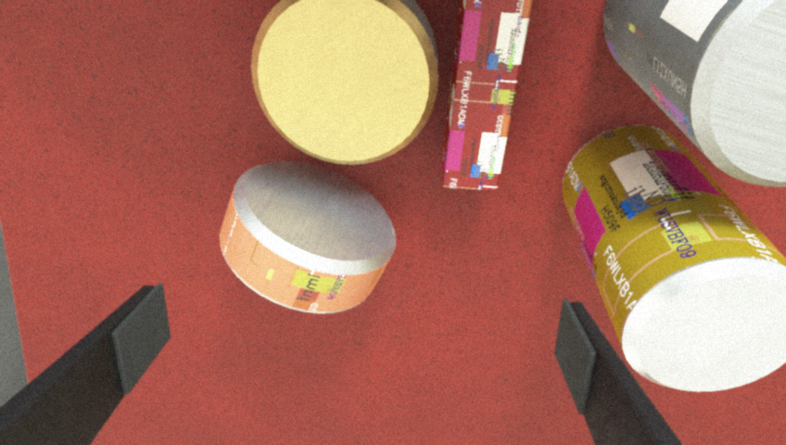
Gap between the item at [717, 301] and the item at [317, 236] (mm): 91
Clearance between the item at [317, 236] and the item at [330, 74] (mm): 18
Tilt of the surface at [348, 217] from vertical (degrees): 0
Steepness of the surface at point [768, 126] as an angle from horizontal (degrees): 0
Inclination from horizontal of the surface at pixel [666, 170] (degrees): 90
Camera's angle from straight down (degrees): 33
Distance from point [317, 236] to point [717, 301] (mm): 161
